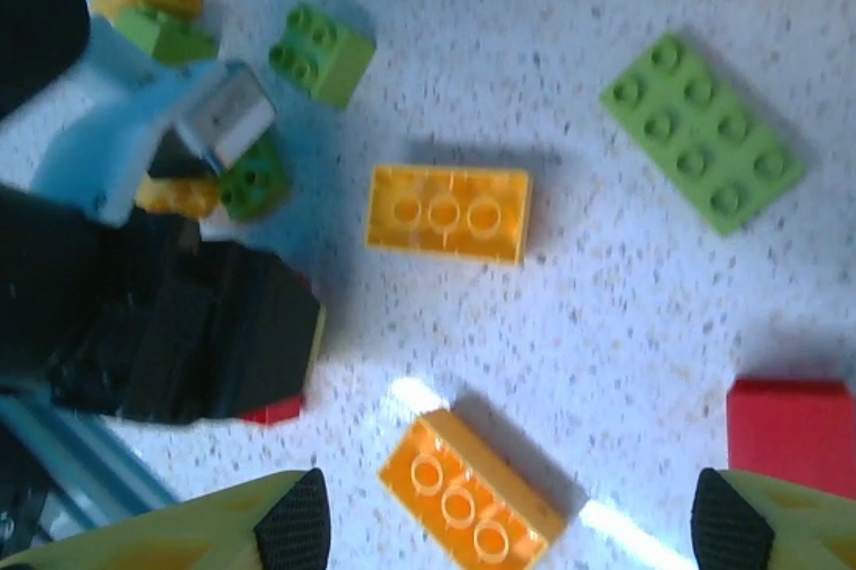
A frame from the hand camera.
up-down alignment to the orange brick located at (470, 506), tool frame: down: 9.3 centimetres
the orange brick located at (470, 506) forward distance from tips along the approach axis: 8.5 centimetres
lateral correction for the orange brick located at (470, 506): left
